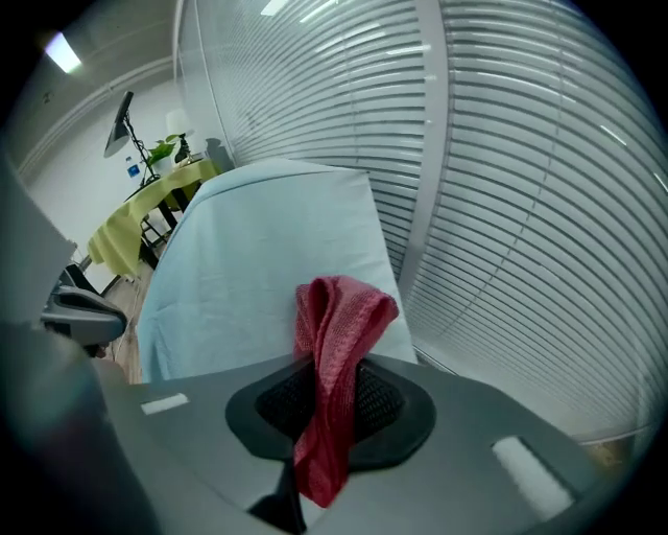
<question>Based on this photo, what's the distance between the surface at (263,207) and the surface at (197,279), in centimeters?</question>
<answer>9.6cm.</answer>
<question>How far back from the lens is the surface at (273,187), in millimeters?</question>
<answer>160mm.</answer>
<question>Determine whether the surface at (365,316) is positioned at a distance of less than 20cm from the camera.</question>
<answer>Yes.</answer>
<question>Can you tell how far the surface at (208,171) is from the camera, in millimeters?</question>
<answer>700mm.</answer>
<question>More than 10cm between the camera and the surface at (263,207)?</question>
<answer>Yes.</answer>
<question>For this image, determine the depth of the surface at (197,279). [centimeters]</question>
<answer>12.1cm.</answer>
